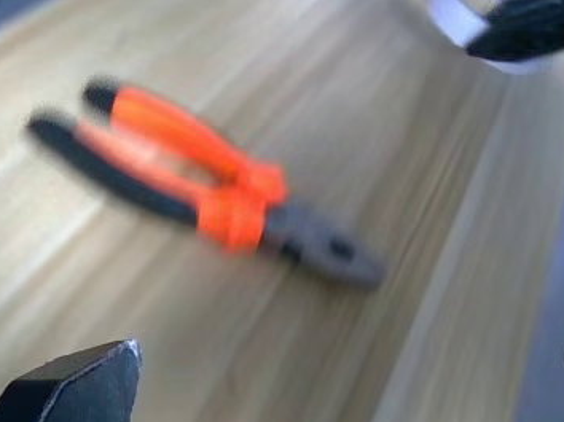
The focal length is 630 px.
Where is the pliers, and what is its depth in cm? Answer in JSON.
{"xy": [246, 212], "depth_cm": 25.3}
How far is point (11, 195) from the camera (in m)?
0.249
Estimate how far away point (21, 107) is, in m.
0.277
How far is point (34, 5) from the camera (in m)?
0.309
